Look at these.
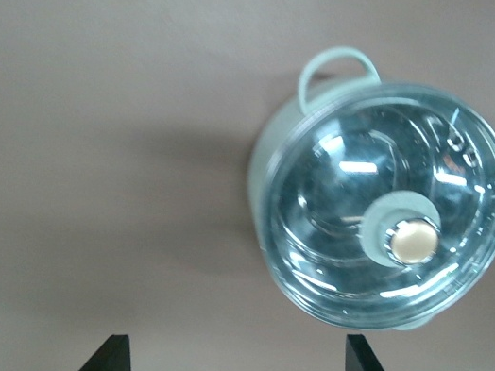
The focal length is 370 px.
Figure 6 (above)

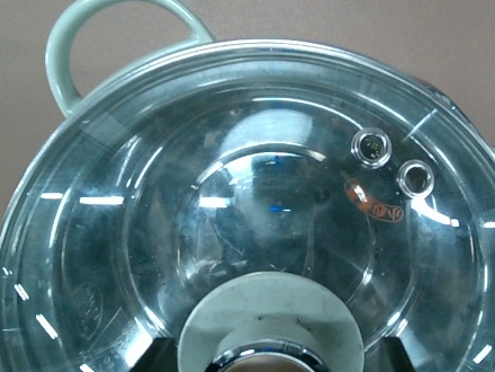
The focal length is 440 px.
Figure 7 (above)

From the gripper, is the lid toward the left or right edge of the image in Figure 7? Left
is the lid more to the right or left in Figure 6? Right
